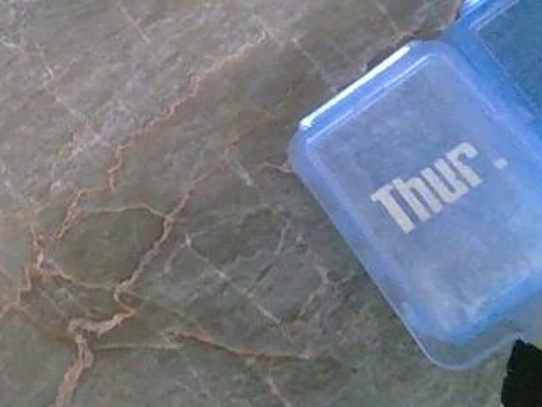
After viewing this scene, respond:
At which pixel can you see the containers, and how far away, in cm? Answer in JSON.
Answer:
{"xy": [514, 163], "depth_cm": 10.4}

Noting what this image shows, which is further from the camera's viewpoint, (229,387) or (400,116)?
(229,387)

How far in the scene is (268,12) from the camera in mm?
121

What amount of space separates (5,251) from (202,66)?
2.16 inches

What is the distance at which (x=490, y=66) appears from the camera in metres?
0.102

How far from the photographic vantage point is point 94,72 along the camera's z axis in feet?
0.409

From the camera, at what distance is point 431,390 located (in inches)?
5.12

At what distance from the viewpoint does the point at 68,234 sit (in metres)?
0.130

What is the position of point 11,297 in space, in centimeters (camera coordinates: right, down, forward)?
(-5.3, 1.9, 13.3)

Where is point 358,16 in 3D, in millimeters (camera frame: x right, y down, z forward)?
(16, -34, 120)

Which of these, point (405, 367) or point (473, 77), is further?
point (405, 367)

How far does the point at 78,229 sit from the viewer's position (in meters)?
0.130

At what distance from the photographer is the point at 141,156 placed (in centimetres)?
12.7

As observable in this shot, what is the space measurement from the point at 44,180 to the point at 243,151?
0.040 m

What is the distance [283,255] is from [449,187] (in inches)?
1.39

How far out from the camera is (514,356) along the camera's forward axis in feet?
0.327

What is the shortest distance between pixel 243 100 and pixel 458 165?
40mm
